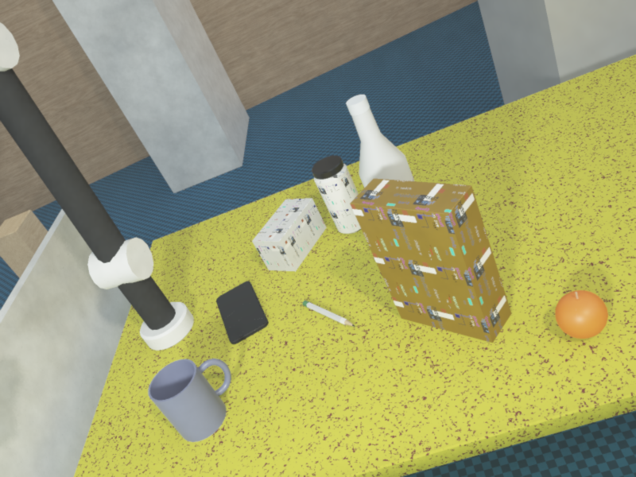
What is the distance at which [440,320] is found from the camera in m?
0.879

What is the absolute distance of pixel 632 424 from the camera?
1.420 meters

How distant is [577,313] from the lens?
753 mm

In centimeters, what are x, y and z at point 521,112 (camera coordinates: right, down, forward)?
(42.6, -26.3, 128.9)

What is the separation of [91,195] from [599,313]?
76.7cm

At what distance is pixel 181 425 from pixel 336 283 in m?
0.353

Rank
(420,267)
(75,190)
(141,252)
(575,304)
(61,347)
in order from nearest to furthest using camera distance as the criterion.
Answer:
(575,304) → (420,267) → (75,190) → (141,252) → (61,347)

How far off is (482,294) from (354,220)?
0.404 meters

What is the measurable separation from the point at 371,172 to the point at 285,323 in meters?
0.304

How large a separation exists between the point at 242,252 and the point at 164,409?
473 mm

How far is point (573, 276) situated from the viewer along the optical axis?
873 mm

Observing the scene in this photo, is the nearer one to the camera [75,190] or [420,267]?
[420,267]

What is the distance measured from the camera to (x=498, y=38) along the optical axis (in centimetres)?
193.6

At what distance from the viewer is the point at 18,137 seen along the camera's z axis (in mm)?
923

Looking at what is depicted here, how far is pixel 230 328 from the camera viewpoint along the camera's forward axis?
1.081m

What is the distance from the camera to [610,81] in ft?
4.093

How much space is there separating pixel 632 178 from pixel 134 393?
0.896 metres

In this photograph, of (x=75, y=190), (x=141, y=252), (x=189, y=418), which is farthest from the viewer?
(x=141, y=252)

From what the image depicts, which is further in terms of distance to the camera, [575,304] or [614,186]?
[614,186]

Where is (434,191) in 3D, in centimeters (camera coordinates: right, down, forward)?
(14.5, -5.9, 76.8)

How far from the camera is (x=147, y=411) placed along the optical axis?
1.008 meters

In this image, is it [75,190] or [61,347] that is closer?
[75,190]

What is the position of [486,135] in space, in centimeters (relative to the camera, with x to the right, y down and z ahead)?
(34.8, -21.2, 127.1)
